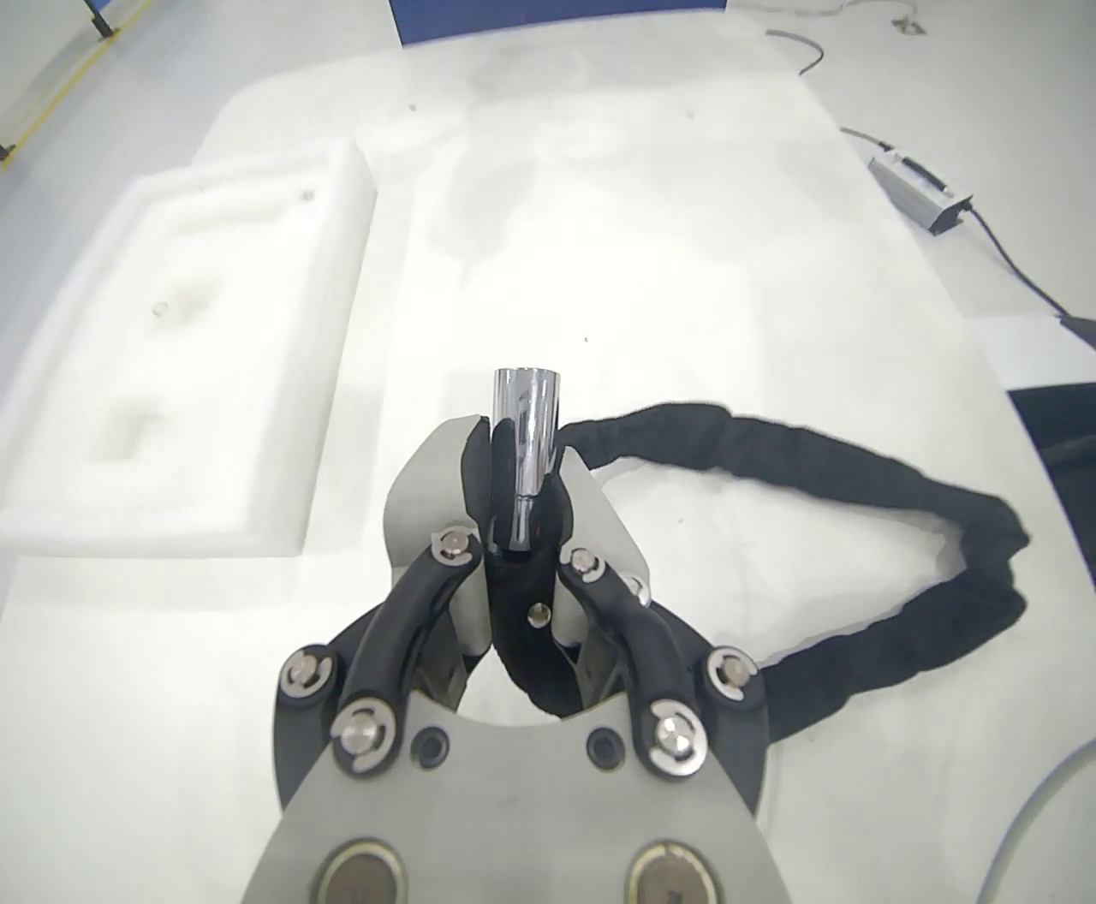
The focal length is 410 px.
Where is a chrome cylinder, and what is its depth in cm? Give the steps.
Pixel: (527, 394)
Edge pixels: (519, 551), (527, 368)
Apparent size = sqrt((527 - 519)**2 + (551 - 368)**2) = 183 px
True size ~ 5.0 cm
Depth = focal length * true size / apparent size = 410 * 5.0 / 183 = 11.2 cm
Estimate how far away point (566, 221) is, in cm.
29.3
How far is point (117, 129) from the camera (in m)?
1.68
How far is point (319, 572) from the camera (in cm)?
20.8
